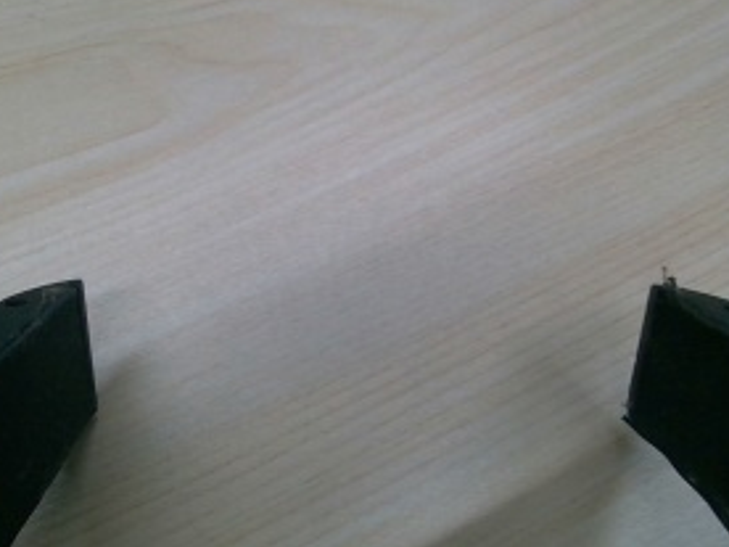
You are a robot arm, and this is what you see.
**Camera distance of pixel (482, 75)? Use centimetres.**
14 centimetres from the camera.

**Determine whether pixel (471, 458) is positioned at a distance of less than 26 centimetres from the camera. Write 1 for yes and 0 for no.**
1

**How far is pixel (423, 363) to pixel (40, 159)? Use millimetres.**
approx 93 millimetres

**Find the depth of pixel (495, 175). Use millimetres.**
Looks like 131 millimetres.

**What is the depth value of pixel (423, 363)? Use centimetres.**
Close to 11 centimetres.

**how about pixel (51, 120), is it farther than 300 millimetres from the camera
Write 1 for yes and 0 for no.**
0

